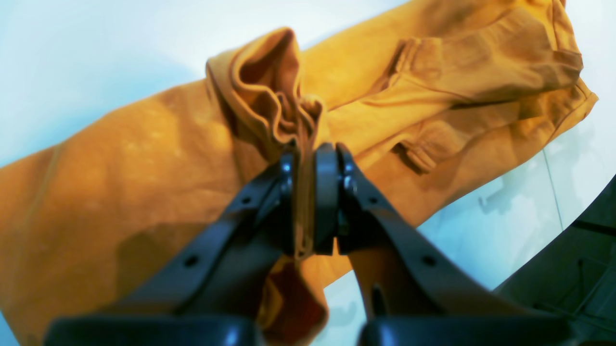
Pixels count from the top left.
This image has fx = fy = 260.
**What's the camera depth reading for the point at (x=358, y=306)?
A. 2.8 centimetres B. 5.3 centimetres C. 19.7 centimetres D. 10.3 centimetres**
C.

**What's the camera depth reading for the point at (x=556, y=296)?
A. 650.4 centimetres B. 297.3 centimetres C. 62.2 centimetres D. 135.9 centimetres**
D.

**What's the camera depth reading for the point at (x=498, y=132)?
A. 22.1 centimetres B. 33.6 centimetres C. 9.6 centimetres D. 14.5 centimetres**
A.

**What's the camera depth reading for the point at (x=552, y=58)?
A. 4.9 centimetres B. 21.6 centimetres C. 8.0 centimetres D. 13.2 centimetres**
B.

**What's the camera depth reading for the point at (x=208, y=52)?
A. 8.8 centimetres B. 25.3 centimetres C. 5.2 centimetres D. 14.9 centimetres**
D.

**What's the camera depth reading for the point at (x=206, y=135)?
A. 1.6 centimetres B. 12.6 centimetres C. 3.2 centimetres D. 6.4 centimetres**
B.

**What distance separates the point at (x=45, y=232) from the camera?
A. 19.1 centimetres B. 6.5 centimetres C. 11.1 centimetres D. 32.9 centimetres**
C.

